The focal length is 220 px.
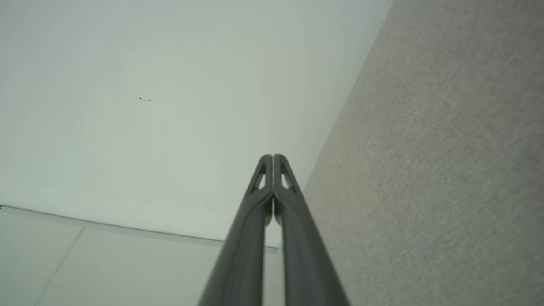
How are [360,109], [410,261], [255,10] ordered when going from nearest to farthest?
[410,261], [360,109], [255,10]

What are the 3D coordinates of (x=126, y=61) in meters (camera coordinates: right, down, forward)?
(-0.384, -0.240, 0.552)

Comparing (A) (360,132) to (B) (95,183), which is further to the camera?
(B) (95,183)

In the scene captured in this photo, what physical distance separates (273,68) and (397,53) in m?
0.355

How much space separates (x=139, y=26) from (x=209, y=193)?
57.6cm

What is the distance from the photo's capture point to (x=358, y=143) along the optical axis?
303 millimetres

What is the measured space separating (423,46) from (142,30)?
0.591 metres

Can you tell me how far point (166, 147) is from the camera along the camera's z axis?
0.702 metres

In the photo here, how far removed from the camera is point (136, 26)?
505mm

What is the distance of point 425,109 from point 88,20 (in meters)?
0.717

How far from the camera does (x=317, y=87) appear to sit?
23.06 inches

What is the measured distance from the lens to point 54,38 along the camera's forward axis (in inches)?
19.82

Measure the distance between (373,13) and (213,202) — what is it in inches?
31.56

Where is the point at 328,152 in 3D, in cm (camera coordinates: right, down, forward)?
(11.1, -0.2, 42.6)

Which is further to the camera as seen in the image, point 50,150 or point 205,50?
point 50,150

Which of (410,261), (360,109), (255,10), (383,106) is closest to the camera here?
(410,261)

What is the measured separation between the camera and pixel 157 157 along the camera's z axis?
0.715 metres

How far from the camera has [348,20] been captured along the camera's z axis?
1.604 ft

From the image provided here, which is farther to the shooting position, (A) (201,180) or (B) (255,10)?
(A) (201,180)

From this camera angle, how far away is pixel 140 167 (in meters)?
0.744

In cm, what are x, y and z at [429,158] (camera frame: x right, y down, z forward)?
(13.3, 0.5, 17.9)

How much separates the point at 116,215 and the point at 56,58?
0.653m

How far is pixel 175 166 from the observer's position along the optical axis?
2.446 feet
